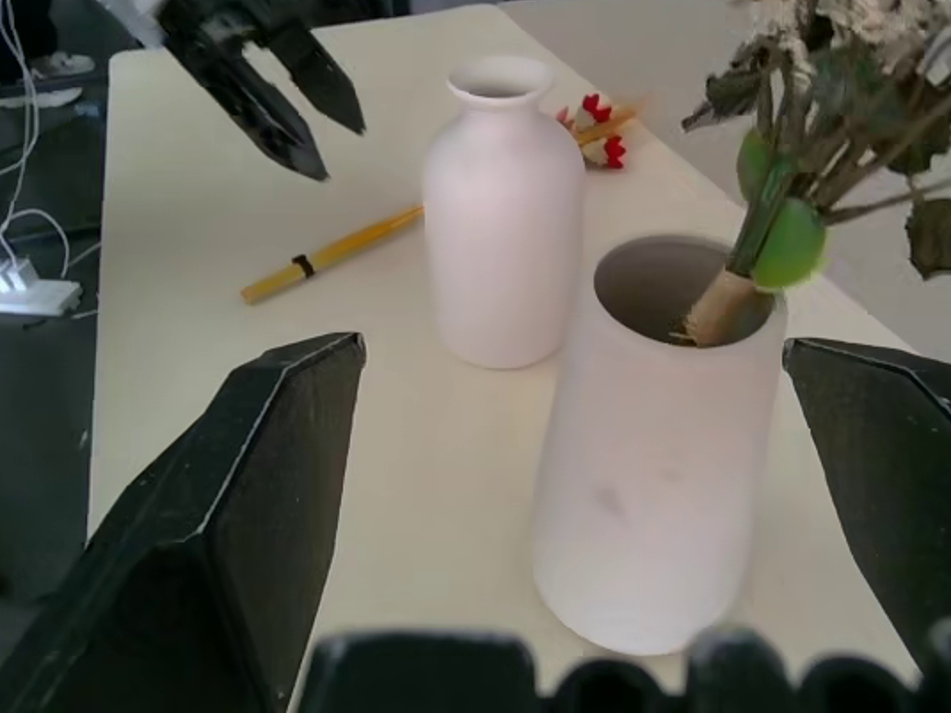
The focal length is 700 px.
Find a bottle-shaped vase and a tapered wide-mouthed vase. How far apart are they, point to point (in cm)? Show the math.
Bottle-shaped vase: at (502, 214), depth ≈ 30.5 cm
Tapered wide-mouthed vase: at (653, 464), depth ≈ 19.9 cm
Offset in the image plane ≈ 9.4 cm
Depth offset = 30.5 - 19.9 = 10.6 cm
Straight-line distance = √(offset in the image plane² + depth offset²) = √(9.4² + 10.6²) = 14.2 cm
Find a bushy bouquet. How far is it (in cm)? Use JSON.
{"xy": [918, 20], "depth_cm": 13.5}
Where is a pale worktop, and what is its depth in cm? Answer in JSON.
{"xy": [191, 214], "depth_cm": 46.6}
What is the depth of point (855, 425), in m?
0.085
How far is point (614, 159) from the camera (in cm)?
51.4
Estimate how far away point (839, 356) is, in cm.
8.8
